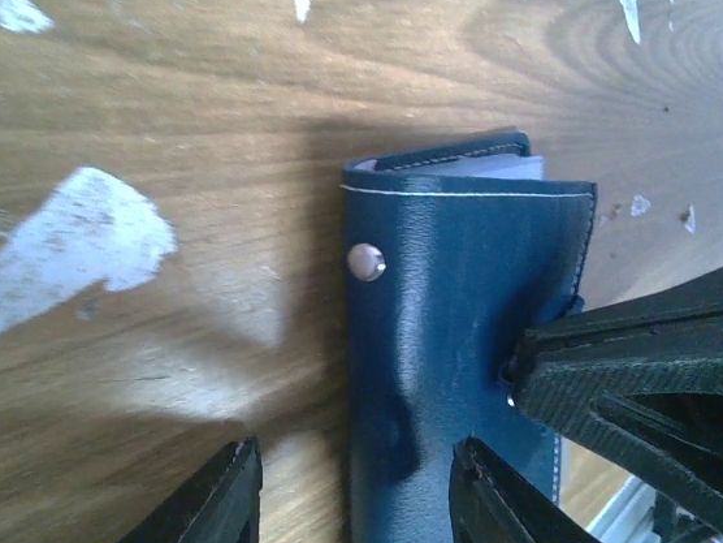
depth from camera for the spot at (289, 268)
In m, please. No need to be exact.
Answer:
0.10 metres, roughly.
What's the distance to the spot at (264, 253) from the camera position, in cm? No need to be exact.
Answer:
Maybe 9 centimetres.
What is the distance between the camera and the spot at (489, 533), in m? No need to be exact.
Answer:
Maybe 0.07 metres.
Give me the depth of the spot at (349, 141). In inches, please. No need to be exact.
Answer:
4 inches.
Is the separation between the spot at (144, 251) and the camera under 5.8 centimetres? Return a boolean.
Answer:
False
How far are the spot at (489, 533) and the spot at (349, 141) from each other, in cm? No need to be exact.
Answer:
Close to 7 centimetres.
